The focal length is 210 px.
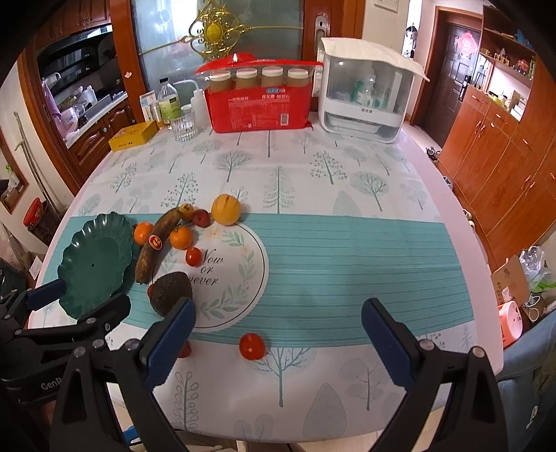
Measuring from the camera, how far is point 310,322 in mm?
279

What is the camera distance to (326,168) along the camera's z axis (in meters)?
0.467

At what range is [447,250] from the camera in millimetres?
340

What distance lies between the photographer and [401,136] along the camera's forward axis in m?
0.601

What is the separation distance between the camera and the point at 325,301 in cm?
29.5

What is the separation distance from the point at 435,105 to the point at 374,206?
10.049 ft

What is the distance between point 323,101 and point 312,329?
1.808 ft

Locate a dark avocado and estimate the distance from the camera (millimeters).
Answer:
(170, 293), 246 millimeters

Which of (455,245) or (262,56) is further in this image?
(262,56)

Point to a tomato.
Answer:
[251,346]

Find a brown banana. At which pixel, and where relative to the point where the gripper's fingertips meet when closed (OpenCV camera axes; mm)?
(156, 243), offset (-204, -29, 181)

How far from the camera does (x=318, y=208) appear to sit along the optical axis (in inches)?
15.56

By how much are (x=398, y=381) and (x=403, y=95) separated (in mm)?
645

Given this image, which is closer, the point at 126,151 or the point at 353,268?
the point at 353,268

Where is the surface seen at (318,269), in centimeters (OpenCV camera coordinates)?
(6.1, 4.7, 32.4)

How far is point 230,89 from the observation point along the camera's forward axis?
0.442m

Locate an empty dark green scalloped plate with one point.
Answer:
(95,262)

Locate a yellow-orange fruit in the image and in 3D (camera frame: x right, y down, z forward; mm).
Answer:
(226, 209), at (-85, -48, 335)

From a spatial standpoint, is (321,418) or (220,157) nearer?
(321,418)

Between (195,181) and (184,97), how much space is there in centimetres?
41.1

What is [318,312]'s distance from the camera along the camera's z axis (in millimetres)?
287

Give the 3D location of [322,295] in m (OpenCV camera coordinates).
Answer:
(0.064, 0.083, 0.301)
